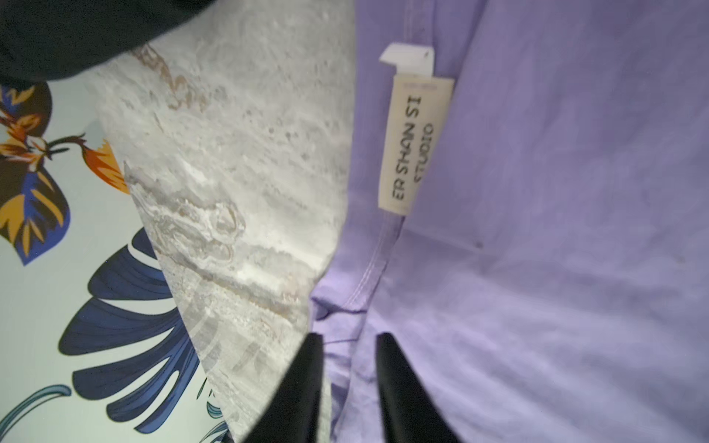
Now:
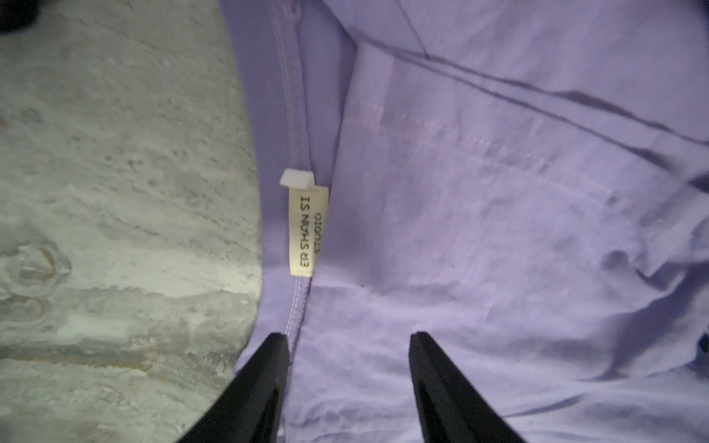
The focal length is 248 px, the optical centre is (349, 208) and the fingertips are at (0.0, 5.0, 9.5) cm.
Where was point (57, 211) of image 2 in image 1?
[237, 178]
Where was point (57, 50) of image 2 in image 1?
[236, 24]
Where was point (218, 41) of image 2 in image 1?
out of view
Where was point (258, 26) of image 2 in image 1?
out of view
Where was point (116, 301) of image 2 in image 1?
[273, 261]
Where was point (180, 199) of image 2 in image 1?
[328, 174]
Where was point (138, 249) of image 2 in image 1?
[290, 219]
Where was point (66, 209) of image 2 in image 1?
[242, 176]
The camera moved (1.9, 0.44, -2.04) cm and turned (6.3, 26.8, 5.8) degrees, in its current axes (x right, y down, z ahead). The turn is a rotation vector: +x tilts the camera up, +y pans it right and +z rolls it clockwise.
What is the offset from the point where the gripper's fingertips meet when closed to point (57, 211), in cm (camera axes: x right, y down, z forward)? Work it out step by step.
Match in image 1: (237, 178)
Lens distortion: small
Corrected for the turn = (237, 178) rotated by (-6.3, -26.8, -5.8) degrees = (41, 223)
Parallax in x = 41 - 57 = -16 px
Pixels from centre = 41 - 349 = -308 px
Depth = (focal length * move right - pixels from centre * move ahead) / parallax = (248 * 1.9 - (-308) * (-2.04)) / (-16) = (471.2 - 628.32) / (-16) = -157.12 / (-16) = 9.8 cm
Right of the camera = (x - centre x) * depth / focal length = (57 - 349) * 9.8 / 248 = -11.5 cm
Down from the camera = (y - centre y) * depth / focal length = (211 - 208) * 9.8 / 248 = 0.1 cm
From the fingertips = (right, down, depth) - fingertips = (-11.5, 0.1, 9.8) - (0.0, 5.0, 9.5) = (-11.5, -4.9, 0.3) cm
Between the fingers? no
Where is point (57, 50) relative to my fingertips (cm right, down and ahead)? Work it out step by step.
Match in image 1: (236, 24)
Lens distortion: small
Corrected for the turn = (236, 24) rotated by (-6.3, -26.8, -5.8) degrees = (35, 16)
Parallax in y = 16 - 50 = -34 px
Pixels from centre = 16 - 208 = -192 px
Depth = (focal length * move down - pixels from centre * move ahead) / parallax = (248 * 0.44 - (-192) * (-2.04)) / (-34) = (109.12 - 391.68) / (-34) = -282.56 / (-34) = 8.3 cm
Right of the camera ~ -9.9 cm
Down from the camera ~ -5.0 cm
From the fingertips = (right, down, depth) - fingertips = (-9.9, -5.0, 8.3) - (0.0, 5.0, 9.5) = (-9.9, -10.0, -1.2) cm
Between the fingers? no
